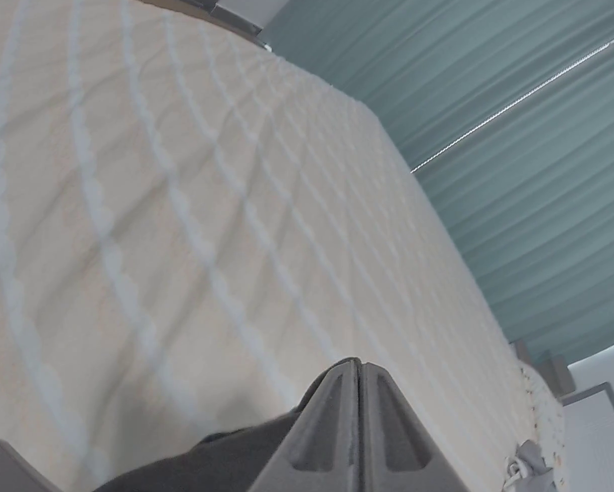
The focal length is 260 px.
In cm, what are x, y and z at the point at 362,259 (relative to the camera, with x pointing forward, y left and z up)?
(42.7, -9.1, -2.3)

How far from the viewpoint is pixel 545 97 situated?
88.5 cm

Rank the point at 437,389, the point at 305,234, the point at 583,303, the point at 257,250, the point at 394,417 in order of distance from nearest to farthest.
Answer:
the point at 394,417
the point at 257,250
the point at 305,234
the point at 437,389
the point at 583,303

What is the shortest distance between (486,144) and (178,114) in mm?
1473

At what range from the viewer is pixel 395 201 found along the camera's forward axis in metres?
0.714

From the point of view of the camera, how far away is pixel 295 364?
0.248 metres

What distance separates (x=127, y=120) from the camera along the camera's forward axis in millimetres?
232

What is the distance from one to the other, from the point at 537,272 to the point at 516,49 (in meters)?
1.306

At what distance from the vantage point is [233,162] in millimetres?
319

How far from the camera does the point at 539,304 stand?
119.6 cm

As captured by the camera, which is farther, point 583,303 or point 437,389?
point 583,303

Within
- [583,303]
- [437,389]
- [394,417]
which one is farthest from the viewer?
[583,303]

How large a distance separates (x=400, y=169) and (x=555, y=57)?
116.0cm

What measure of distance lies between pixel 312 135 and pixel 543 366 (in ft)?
6.510

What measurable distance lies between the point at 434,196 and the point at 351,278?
1269 millimetres

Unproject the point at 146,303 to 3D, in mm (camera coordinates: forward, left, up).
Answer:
(185, 122, -43)

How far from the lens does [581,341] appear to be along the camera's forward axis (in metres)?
1.068

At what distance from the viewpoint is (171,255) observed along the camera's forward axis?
216mm

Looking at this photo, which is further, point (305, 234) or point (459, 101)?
point (459, 101)

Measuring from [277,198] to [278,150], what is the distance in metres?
0.107

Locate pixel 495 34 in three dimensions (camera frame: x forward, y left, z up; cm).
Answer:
(90.9, -97.0, 116.3)

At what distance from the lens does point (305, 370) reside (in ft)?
0.827

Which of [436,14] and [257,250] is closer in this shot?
[257,250]
